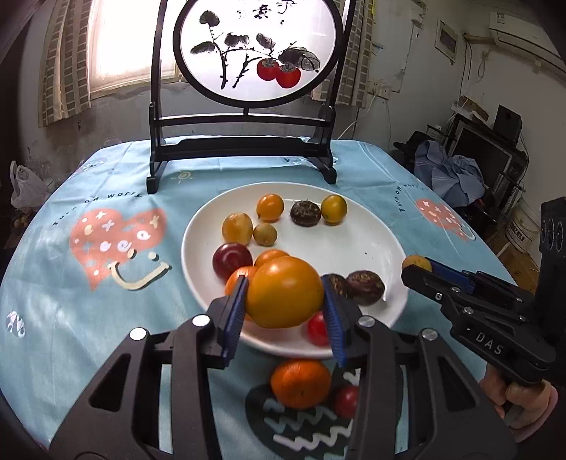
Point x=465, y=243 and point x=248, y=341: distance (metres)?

0.429 m.

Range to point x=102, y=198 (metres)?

0.276 m.

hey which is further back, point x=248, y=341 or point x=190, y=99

Point x=190, y=99.

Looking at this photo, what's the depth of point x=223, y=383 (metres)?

0.134 m.

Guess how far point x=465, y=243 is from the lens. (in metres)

0.319 m.

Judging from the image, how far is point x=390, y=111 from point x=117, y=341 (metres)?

1.475 m.

